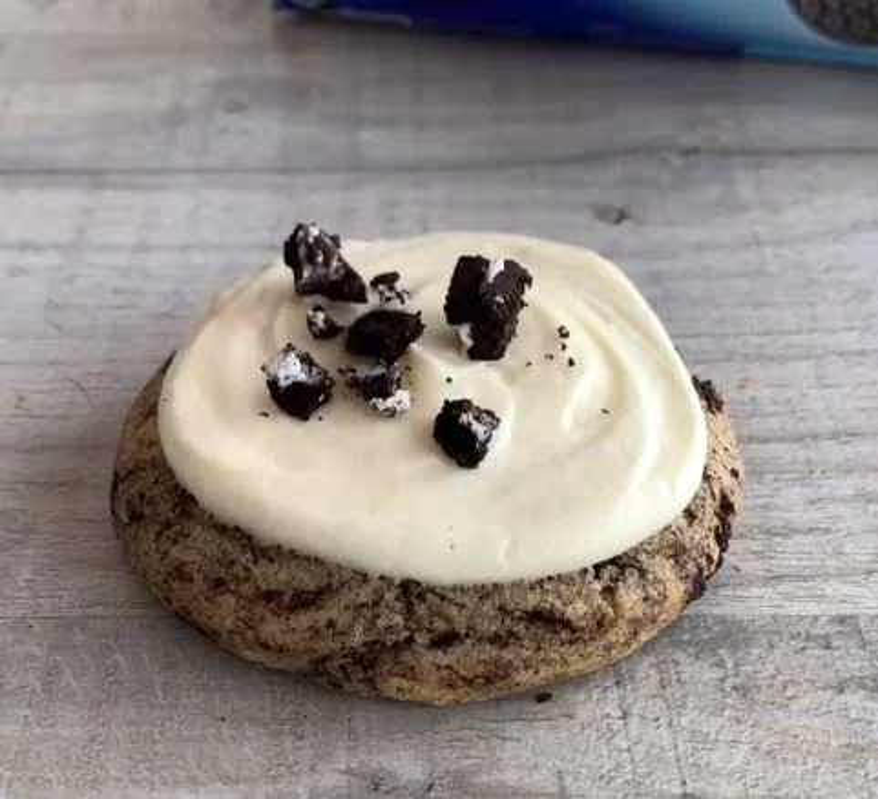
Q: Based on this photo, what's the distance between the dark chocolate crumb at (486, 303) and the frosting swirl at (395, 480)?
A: 0.033m
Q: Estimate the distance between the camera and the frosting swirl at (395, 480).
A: 0.301m
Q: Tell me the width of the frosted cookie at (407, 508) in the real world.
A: 0.089m
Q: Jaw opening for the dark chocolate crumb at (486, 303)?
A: 0.011m
